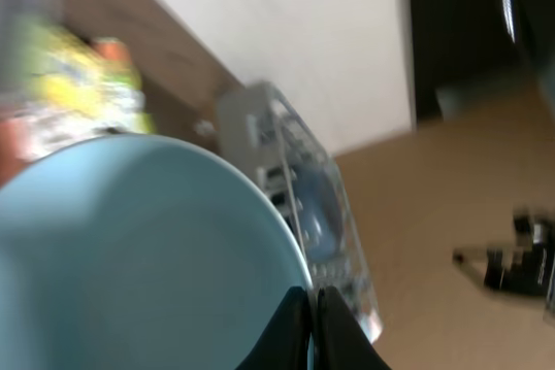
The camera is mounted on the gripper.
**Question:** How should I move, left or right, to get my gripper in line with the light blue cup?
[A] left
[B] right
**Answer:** [A] left

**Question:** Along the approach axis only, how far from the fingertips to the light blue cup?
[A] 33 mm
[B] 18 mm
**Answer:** [A] 33 mm

